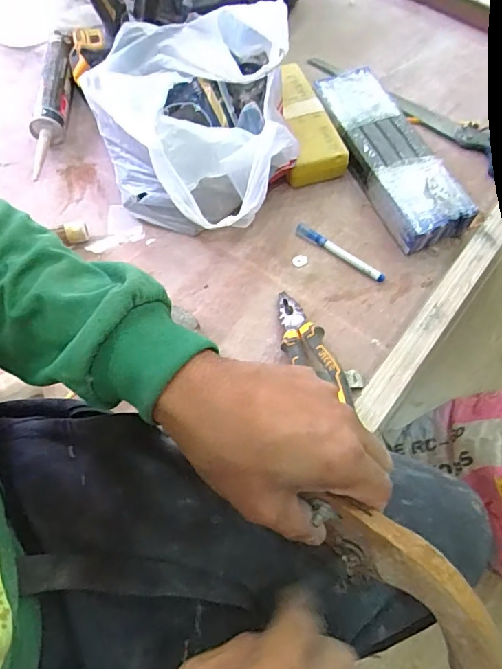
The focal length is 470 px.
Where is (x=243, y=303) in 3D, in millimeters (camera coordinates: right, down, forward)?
(-9, -40, 618)

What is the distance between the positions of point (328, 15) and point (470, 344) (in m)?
0.736

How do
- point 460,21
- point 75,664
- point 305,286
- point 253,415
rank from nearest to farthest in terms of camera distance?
point 253,415
point 75,664
point 305,286
point 460,21

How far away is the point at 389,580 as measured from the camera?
0.294 meters

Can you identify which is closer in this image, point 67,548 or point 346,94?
point 67,548

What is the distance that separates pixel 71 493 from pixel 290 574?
17.3cm

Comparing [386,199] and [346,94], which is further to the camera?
[346,94]

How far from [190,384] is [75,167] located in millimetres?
597

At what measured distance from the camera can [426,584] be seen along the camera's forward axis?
0.272m

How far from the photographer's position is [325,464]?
251mm

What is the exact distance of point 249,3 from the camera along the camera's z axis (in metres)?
0.622

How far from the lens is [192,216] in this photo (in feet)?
1.969

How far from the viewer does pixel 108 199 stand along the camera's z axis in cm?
69.5

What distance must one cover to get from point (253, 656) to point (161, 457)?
0.484ft

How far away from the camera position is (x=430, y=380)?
0.986m

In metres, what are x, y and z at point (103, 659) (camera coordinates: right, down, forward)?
(-0.102, 0.226, 0.329)

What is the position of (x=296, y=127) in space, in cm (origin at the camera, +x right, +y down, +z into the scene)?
(6.8, -30.9, 70.7)

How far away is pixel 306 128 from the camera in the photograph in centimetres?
70.2

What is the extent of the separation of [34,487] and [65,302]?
0.171m

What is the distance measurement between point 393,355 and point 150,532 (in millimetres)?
333

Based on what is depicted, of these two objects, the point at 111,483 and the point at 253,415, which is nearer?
the point at 253,415

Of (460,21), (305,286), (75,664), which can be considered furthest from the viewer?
(460,21)

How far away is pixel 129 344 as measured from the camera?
256mm
